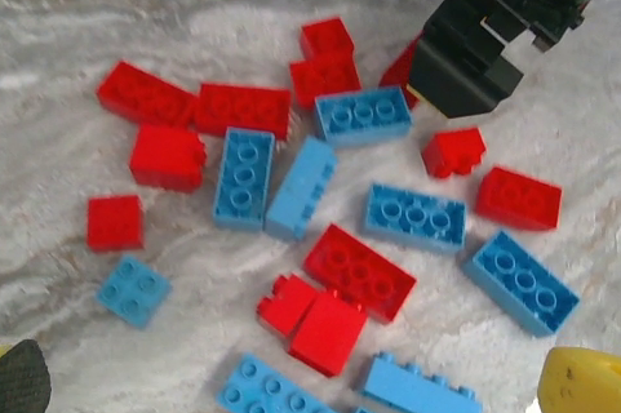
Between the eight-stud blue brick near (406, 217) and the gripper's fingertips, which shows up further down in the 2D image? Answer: the gripper's fingertips
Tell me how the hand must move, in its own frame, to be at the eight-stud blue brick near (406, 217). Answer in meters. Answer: right by 0.076 metres, down by 0.086 metres, forward by 0.215 metres
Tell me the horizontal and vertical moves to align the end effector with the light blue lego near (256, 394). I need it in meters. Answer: left by 0.017 metres, down by 0.154 metres
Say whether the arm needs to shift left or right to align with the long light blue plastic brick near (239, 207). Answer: left
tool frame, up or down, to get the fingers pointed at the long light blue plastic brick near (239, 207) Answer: down
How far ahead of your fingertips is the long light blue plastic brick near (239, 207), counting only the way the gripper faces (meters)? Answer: roughly 0.213 metres
